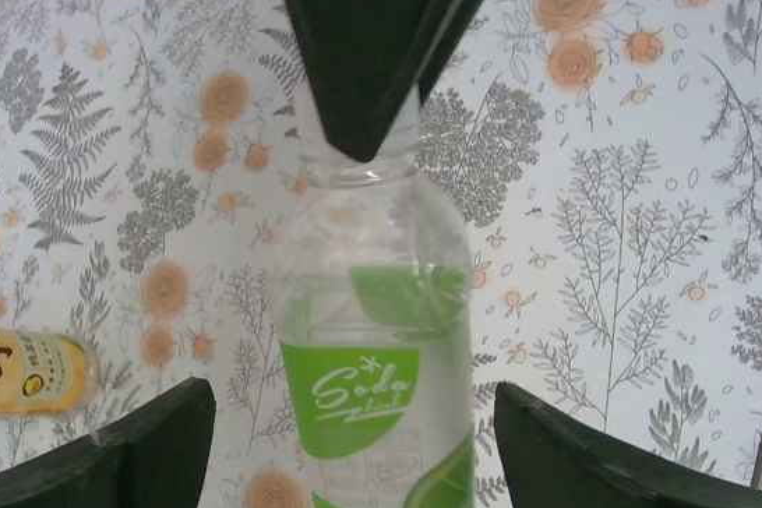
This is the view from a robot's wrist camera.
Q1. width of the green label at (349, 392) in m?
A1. 0.035 m

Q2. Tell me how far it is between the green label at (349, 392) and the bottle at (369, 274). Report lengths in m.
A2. 0.034 m

